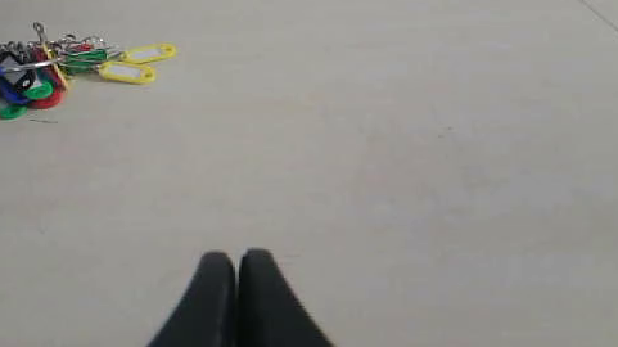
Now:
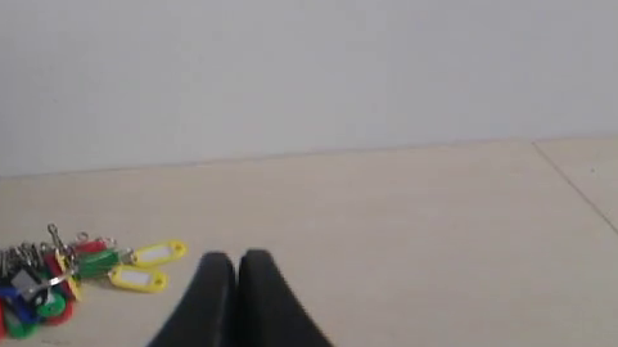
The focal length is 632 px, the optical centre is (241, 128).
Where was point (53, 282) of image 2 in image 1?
[39, 64]
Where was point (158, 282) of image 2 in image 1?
[148, 75]
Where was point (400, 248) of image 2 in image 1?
[396, 48]
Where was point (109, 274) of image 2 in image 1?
[98, 67]
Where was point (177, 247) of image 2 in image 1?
[168, 49]
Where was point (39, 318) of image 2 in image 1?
[26, 100]
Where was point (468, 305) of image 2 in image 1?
[463, 90]
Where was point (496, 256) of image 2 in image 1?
[494, 53]
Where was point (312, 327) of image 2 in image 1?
on the gripper
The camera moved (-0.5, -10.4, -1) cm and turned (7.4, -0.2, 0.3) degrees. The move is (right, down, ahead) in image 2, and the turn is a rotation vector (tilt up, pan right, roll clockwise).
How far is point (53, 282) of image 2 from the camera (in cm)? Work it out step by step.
Same point in image 1: (39, 64)
Lens distortion: small
Corrected for the turn = (39, 64) rotated by (-7.4, 0.2, -0.3) degrees = (42, 147)
Disparity in y = 147 - 282 = -135 px
Pixels from centre = 147 - 128 = 19 px
Depth = (focal length * move down - pixels from centre * move ahead) / disparity = (632 * (-10.4) - 19 * (-1)) / (-135) = (-6572.8 - (-19)) / (-135) = -6553.8 / (-135) = 48.5 cm
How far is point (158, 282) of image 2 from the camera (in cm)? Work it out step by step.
Same point in image 1: (148, 75)
Lens distortion: small
Corrected for the turn = (148, 75) rotated by (-7.4, 0.2, -0.3) degrees = (150, 157)
Disparity in y = 157 - 282 = -125 px
Pixels from centre = 157 - 128 = 29 px
Depth = (focal length * move down - pixels from centre * move ahead) / disparity = (632 * (-10.4) - 29 * (-1)) / (-125) = (-6572.8 - (-29)) / (-125) = -6543.8 / (-125) = 52.4 cm
